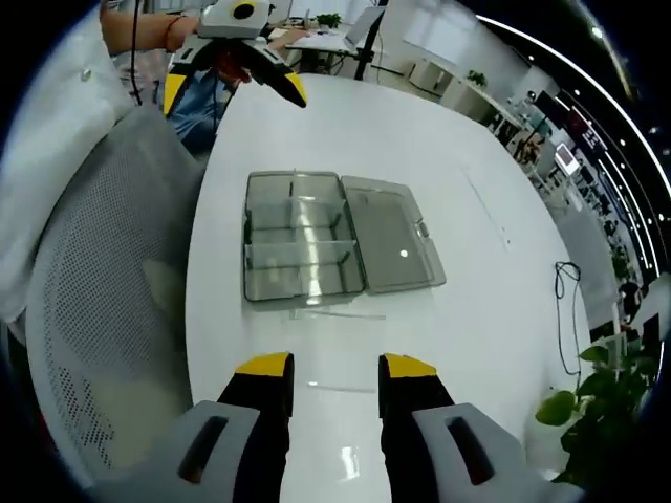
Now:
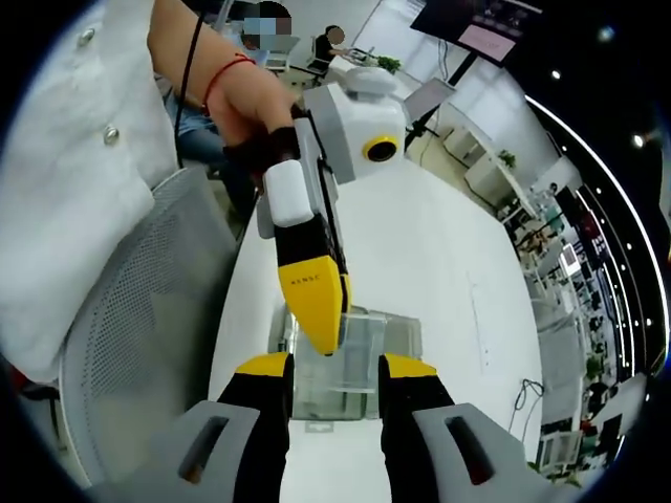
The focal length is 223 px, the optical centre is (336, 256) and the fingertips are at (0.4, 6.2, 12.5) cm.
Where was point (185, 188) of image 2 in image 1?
[141, 120]
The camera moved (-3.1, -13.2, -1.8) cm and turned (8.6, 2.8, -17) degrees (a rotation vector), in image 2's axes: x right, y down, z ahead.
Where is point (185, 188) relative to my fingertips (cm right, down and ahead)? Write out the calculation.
Same point in image 1: (141, 120)
Lens distortion: too large to triangulate
Estimated depth: about 18.5 cm
Right of the camera: about -15.7 cm
Down from the camera: about -7.2 cm
From the fingertips = (right, down, depth) - fingertips = (-15.7, -7.2, 18.5) - (0.4, 6.2, 12.5) = (-16.1, -13.4, 6.0) cm
Between the fingers? no
